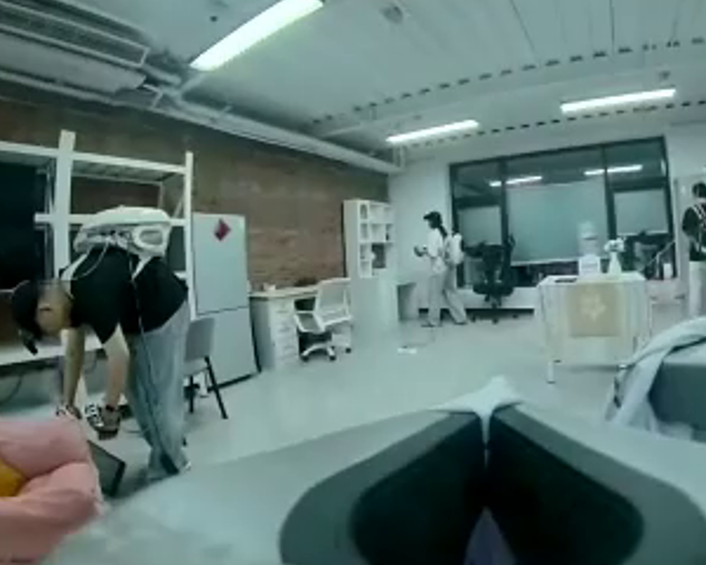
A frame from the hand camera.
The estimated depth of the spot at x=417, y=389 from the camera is 275 centimeters.
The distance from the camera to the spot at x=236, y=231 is 327 centimeters.
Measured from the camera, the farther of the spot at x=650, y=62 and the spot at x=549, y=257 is the spot at x=549, y=257.
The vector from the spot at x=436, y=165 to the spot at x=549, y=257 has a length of 224 centimeters.
